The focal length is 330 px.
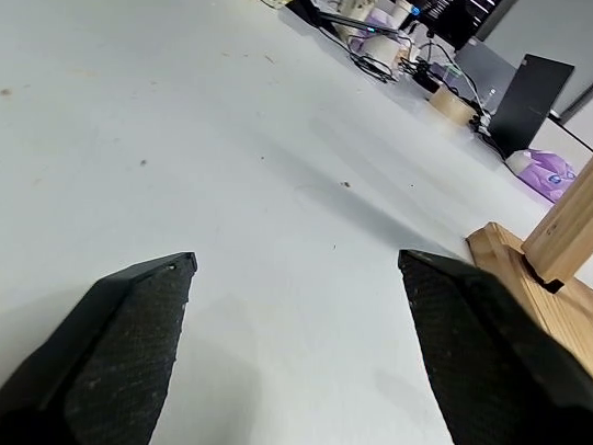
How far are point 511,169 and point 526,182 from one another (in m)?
0.051

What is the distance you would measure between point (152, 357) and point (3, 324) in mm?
40

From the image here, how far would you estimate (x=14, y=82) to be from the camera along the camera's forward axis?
0.138 meters

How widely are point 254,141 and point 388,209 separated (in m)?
0.107

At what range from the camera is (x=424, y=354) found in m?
0.085

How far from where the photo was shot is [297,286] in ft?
0.460

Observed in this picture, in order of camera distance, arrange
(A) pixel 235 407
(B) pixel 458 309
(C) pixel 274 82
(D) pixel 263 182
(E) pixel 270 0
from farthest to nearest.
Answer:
(E) pixel 270 0, (C) pixel 274 82, (D) pixel 263 182, (A) pixel 235 407, (B) pixel 458 309

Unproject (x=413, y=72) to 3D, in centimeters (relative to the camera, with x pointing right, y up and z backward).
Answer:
(41.0, 52.3, -120.9)

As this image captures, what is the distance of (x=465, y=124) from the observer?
922mm

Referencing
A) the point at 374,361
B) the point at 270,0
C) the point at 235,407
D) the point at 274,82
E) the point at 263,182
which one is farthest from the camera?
the point at 270,0

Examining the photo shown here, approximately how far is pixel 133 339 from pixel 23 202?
0.242 ft

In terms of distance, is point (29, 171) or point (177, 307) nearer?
point (177, 307)

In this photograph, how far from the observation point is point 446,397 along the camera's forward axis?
0.238 feet

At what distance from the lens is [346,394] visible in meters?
0.115

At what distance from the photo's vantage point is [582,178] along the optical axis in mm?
214

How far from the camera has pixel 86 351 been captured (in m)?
0.051

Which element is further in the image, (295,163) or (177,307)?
(295,163)

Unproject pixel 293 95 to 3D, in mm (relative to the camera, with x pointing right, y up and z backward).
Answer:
(-3, 118, -317)

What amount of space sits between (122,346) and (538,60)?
1.260m

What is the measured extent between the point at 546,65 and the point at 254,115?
41.07 inches

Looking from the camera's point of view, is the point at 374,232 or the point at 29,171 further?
the point at 374,232

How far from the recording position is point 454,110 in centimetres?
87.9

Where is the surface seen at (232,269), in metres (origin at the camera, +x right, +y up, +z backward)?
(-0.025, -0.018, -0.128)
